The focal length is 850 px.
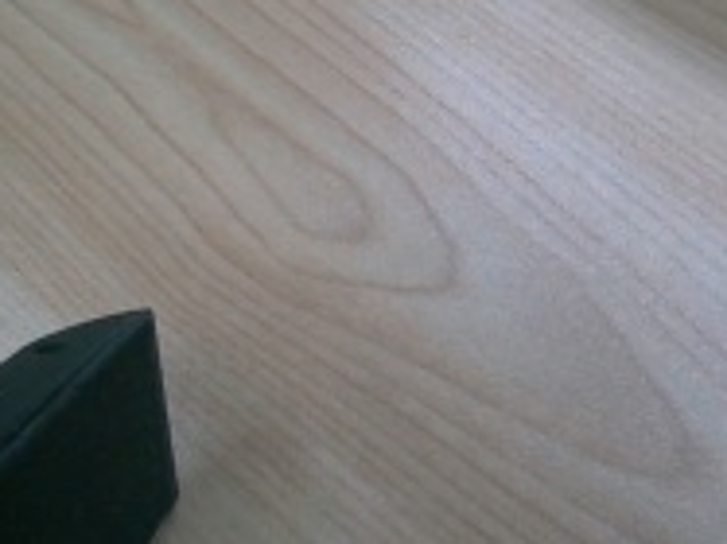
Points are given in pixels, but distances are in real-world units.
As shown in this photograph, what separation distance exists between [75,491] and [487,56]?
2.80 inches

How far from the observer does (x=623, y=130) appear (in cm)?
10.0

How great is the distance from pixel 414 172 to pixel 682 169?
3.2 cm

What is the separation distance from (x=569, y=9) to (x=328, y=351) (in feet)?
0.185

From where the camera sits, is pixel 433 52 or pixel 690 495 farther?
pixel 433 52

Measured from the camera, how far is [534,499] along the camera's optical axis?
81mm

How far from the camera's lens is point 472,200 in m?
0.098

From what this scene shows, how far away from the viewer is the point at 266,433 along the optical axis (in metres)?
0.089

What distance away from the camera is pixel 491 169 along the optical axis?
3.92 inches

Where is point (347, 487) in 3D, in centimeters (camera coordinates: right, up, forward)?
(-0.1, -2.1, 8.5)

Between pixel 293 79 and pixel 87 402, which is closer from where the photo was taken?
pixel 87 402

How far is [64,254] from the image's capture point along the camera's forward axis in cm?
10.2

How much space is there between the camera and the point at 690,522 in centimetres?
7.8

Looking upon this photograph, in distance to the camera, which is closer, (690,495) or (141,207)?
(690,495)

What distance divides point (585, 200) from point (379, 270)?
25 mm

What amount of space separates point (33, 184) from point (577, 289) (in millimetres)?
65

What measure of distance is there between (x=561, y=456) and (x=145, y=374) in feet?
0.131

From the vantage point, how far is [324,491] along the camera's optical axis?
0.085m

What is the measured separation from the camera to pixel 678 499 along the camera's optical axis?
79 millimetres

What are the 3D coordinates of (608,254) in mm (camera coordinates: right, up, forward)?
(28, 2, 92)

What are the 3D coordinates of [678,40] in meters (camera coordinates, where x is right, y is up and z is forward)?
(0.041, 0.030, 0.105)
